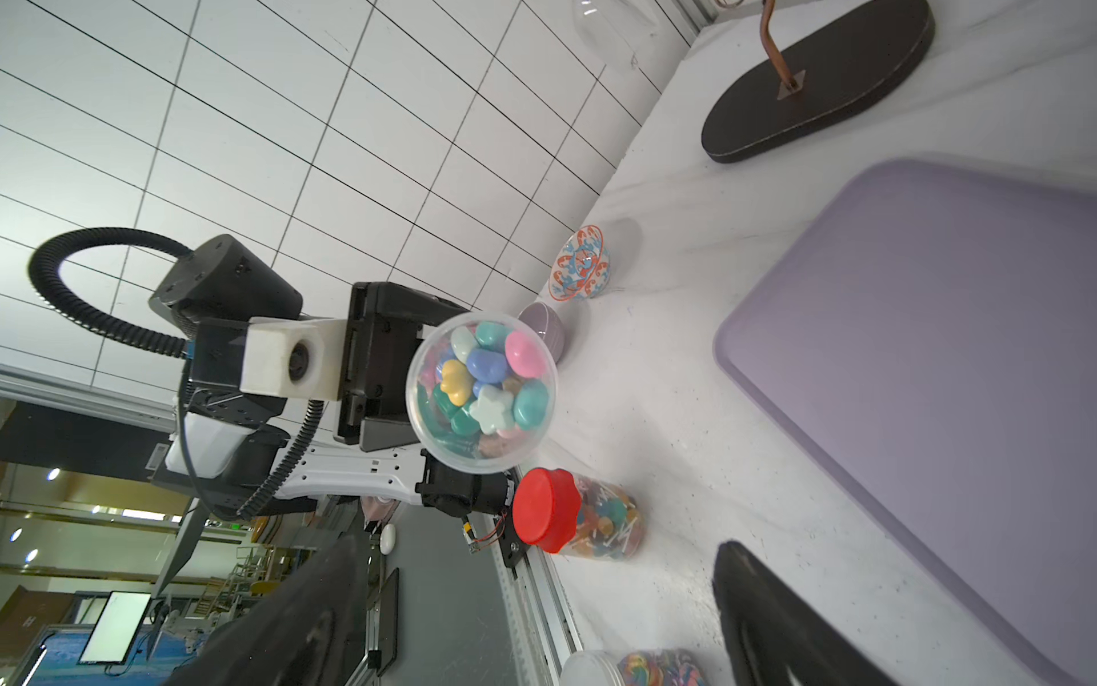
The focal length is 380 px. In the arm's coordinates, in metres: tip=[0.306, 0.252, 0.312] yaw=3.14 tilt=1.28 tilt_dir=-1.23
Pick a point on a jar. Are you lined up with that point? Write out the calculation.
Jar: at (576, 515)
Where the gripper would land if it went straight down: (879, 628)
Error right in the image ≈ -0.176 m
Error up in the image ≈ 0.083 m
Image right, in the arm's axes = (cos(yaw), sin(yaw)) = (cos(3.14), sin(3.14)) = (-1.000, 0.002)
Image up, in the arm's axes = (-sin(yaw), cos(yaw)) = (-0.002, -1.000)
Move = error right * image right + error up * image up = -0.176 * (-1.000, 0.002) + 0.083 * (-0.002, -1.000) = (0.176, -0.083) m
Goal = tip + move = (0.306, 0.252) + (0.176, -0.083) = (0.482, 0.169) m
Distance to move = sqrt(0.176^2 + (-0.083)^2) = 0.195 m
Lined up (within 0.02 m)? 0.195 >= 0.02, so no
